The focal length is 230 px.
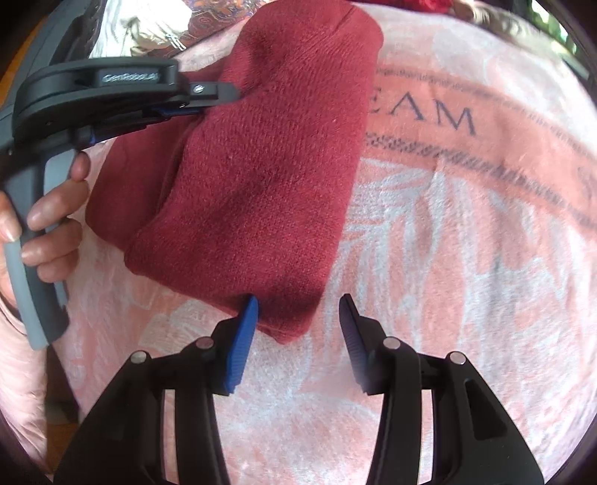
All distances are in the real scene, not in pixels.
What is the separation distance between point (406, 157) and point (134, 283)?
278mm

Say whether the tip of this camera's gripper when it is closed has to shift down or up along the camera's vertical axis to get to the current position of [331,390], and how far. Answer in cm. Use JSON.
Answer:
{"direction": "down", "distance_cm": 5.8}

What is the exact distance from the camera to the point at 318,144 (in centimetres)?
12.7

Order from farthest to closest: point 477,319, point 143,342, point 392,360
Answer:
point 143,342 → point 477,319 → point 392,360

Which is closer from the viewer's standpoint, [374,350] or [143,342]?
[374,350]

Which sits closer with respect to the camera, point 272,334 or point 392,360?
point 392,360

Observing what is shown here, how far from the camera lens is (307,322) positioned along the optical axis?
0.434ft

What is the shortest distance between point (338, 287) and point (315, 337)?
3.6cm

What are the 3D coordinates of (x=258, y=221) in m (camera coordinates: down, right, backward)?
(-0.013, -0.024, -0.127)

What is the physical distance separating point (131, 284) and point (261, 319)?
0.556ft

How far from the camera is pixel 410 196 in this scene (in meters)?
0.143

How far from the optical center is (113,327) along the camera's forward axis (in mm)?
188

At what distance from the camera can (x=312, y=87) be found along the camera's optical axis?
0.122m

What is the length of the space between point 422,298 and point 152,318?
225mm

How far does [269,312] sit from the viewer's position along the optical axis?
13.0 cm

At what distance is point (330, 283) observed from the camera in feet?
0.474

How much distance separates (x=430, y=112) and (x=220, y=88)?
17.1 cm

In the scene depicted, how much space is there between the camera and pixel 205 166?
5.23 inches

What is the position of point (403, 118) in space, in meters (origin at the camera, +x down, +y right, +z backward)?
(-0.107, 0.086, -0.159)

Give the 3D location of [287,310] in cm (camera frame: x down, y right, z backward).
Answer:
(3.9, -0.8, -13.1)

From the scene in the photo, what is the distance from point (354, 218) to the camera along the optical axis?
0.150 metres

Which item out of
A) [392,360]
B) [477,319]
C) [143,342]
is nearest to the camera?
[392,360]

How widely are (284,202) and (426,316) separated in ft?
0.363

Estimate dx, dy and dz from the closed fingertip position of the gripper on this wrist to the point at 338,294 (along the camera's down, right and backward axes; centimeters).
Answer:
(-0.5, 2.3, -1.2)

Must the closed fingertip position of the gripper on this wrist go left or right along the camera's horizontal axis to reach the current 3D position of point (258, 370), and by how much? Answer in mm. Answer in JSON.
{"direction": "left", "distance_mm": 31}

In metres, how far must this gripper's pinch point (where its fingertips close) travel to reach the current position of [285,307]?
0.010
